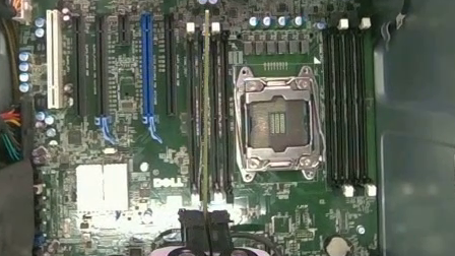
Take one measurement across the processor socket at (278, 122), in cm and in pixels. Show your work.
Real span: about 8.3 cm
Opposite edges: (278, 77), (280, 170)
Apparent span = sqrt((280 - 278)^2 + (170 - 77)^2) = 93 px
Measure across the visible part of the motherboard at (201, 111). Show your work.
Real span: about 30.4 cm
Opposite edges: (36, 116), (373, 106)
Apparent span = sqrt((373 - 36)^2 + (116 - 106)^2) = 337 px
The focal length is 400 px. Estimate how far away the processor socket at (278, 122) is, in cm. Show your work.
Depth = focal length * real span / apparent span = 400 * 8.3 / 93 = 35.7 cm
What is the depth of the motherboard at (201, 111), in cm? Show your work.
Depth = focal length * real span / apparent span = 400 * 30.4 / 337 = 36.1 cm
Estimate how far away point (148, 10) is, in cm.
36.3
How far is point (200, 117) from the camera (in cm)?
36.0
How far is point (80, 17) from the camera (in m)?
0.354
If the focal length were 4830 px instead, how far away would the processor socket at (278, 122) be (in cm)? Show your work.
Depth = focal length * real span / apparent span = 4830 * 8.3 / 93 = 431.1 cm
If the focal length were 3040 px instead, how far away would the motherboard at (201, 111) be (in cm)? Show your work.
Depth = focal length * real span / apparent span = 3040 * 30.4 / 337 = 274.2 cm
